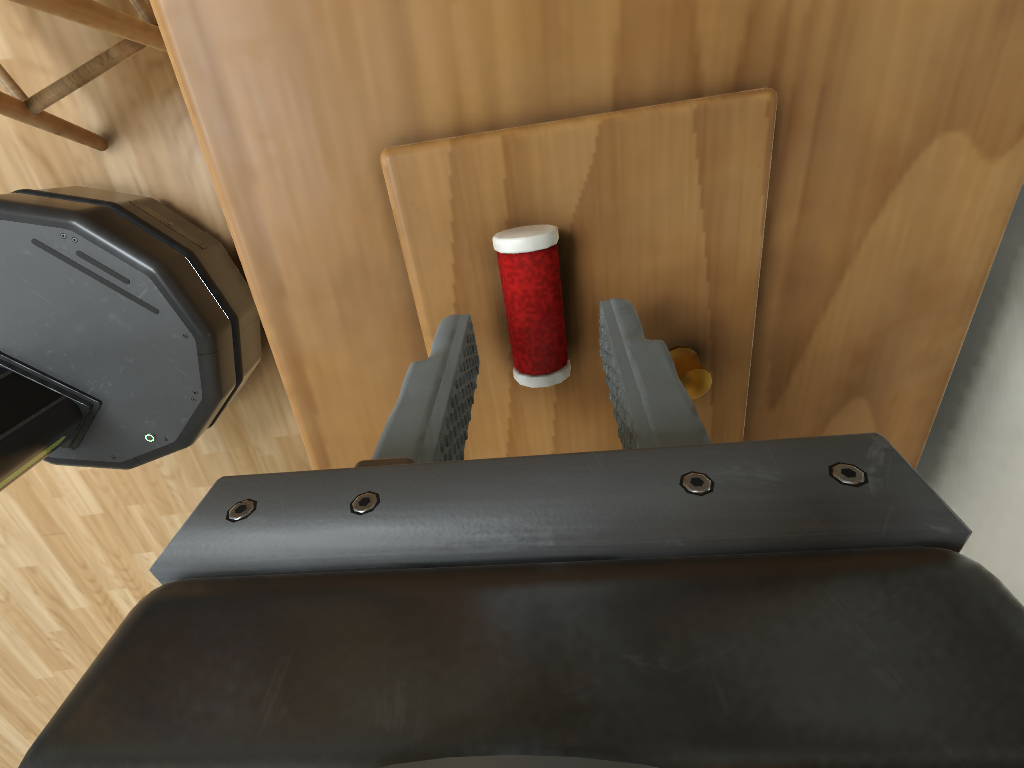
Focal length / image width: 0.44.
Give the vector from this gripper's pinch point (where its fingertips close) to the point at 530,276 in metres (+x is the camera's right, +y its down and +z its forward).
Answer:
(-0.002, -0.019, -0.002)

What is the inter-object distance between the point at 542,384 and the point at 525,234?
0.055m

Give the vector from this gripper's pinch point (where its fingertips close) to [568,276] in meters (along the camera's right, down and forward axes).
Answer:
(0.013, -0.024, 0.021)

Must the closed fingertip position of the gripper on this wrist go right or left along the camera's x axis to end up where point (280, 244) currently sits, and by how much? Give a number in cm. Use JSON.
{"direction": "left", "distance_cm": 9.6}

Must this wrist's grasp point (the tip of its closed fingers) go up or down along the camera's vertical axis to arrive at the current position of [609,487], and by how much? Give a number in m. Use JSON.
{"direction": "down", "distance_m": 0.033}

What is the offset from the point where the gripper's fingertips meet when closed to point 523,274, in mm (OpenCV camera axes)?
(-5, -20, -2)

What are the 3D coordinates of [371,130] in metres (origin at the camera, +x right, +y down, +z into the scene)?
(-0.049, -0.089, 0.166)

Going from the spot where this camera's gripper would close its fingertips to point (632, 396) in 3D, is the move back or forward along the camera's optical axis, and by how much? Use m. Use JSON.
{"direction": "back", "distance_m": 0.053}

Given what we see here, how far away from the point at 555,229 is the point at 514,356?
0.049 metres

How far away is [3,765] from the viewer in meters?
1.747

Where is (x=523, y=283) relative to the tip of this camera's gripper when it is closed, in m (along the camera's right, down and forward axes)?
(-0.005, -0.017, 0.000)

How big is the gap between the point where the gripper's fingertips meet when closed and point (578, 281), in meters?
0.036

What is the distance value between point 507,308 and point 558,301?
0.019 m

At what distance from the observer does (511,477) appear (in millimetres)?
75

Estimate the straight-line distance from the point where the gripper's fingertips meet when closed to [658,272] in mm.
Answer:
61

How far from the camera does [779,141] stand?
181 millimetres

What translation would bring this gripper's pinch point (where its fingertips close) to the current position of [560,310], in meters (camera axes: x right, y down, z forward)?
(0.009, -0.009, 0.009)

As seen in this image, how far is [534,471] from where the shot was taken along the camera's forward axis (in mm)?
75

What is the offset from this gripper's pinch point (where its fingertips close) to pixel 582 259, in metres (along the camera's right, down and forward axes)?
(0.018, -0.030, 0.019)

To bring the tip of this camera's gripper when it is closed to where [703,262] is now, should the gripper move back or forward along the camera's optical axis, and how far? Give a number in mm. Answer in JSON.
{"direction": "forward", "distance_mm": 24}
